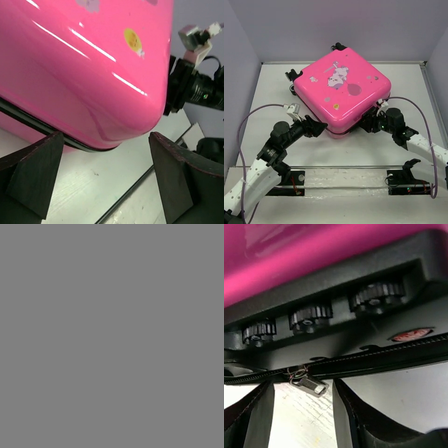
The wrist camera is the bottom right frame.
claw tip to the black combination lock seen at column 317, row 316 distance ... 9 centimetres.
